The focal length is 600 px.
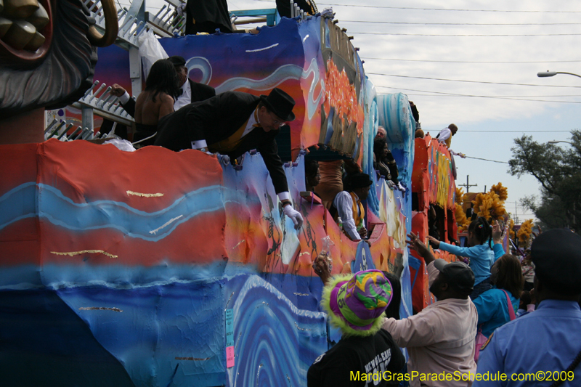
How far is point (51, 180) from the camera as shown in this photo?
12.0 ft

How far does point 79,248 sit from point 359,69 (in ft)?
19.3

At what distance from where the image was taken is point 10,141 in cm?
397

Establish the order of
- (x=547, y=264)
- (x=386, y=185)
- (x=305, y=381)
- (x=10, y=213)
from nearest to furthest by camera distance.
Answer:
(x=547, y=264) < (x=10, y=213) < (x=305, y=381) < (x=386, y=185)

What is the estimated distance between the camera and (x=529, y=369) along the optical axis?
94.7 inches

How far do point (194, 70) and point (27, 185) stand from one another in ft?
11.8

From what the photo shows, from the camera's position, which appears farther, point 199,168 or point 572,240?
point 199,168

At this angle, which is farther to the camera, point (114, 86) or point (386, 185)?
point (386, 185)

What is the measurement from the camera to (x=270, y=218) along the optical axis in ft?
16.2

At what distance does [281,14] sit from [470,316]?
16.0 ft

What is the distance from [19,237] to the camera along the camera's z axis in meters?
3.58

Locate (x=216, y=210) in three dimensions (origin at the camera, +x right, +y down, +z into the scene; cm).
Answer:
(-49, 11, 398)

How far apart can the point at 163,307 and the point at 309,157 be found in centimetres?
499

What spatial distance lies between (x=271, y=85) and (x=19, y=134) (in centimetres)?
313

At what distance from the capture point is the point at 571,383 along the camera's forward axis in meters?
2.35

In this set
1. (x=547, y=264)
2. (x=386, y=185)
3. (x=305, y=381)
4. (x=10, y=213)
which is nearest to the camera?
(x=547, y=264)

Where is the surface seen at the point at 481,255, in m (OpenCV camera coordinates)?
(2.27, 0.73, 7.18)

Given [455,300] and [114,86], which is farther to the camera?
[114,86]

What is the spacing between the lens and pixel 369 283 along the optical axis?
3.23 m

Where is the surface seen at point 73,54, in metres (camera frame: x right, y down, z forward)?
(-1.52, -0.98, 4.23)

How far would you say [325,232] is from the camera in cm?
645

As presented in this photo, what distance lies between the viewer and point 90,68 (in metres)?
4.30

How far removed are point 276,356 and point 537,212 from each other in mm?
63140
